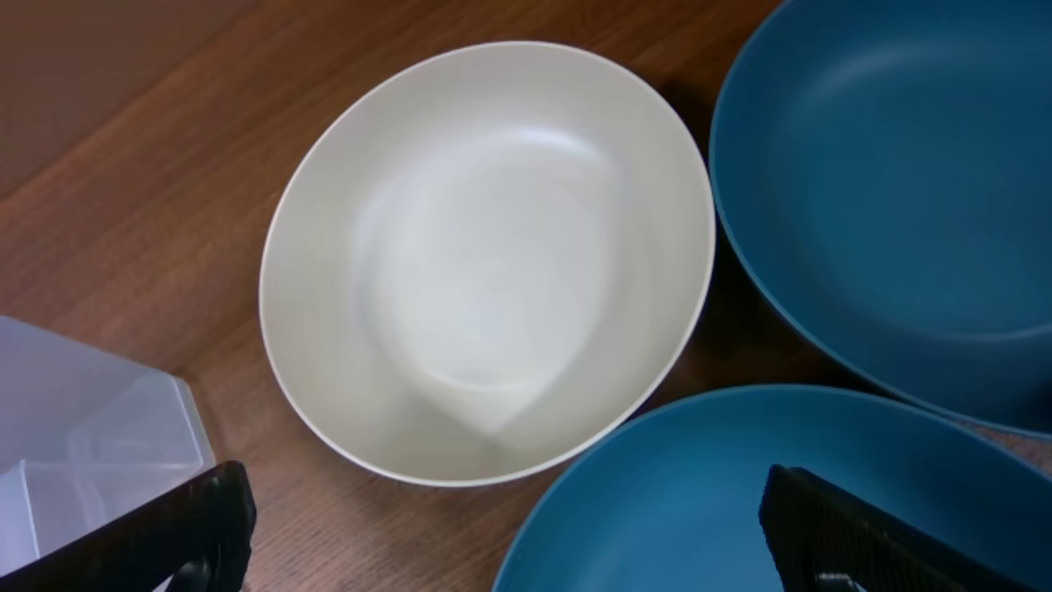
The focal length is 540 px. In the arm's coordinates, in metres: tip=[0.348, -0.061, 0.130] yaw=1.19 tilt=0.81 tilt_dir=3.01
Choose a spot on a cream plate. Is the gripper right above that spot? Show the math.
Cream plate: pixel (485, 262)
Spot straight below the gripper: (593, 489)
Offset right in the picture ≈ -0.056 m
Offset up in the picture ≈ 0.109 m
Picture right, in the arm's axes = (cos(yaw), sin(yaw)) = (cos(1.19), sin(1.19)) = (0.372, 0.928)
Picture up, in the arm's axes = (-sin(yaw), cos(yaw)) = (-0.928, 0.372)
Move = offset right · picture right + offset up · picture up = -0.056 · (0.372, 0.928) + 0.109 · (-0.928, 0.372) = (-0.122, -0.011) m
New position = tip + move = (0.348, -0.061) + (-0.122, -0.011) = (0.226, -0.072) m
Distance to move = √((-0.122)² + (-0.011)²) = 0.122 m
Lined up (within 0.02 m)? 0.122 ≥ 0.02, so no
